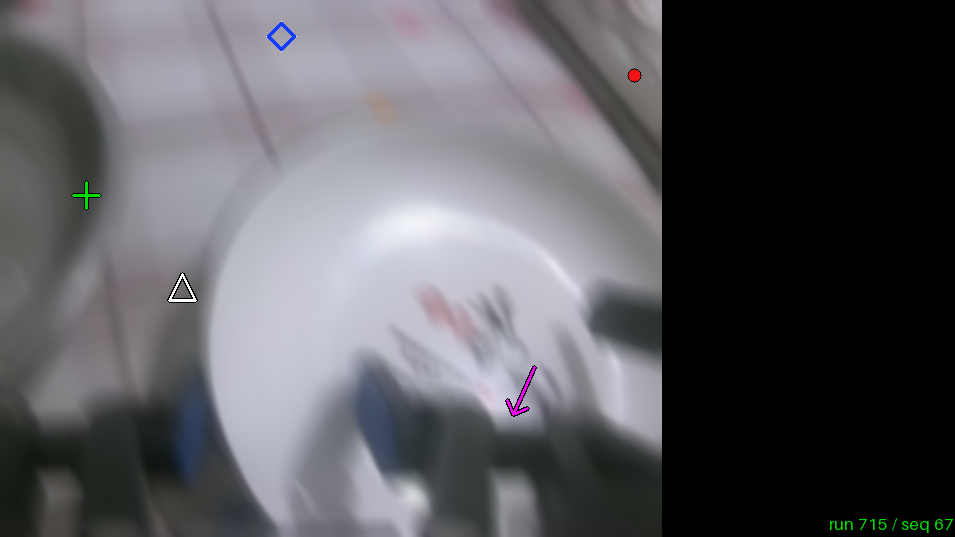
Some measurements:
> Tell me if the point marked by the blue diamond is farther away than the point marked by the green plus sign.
yes
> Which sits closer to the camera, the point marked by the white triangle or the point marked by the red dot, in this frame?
the point marked by the white triangle
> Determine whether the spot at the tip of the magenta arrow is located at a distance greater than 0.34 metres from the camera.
no
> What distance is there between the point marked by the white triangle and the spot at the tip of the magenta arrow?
approximately 0.121 metres
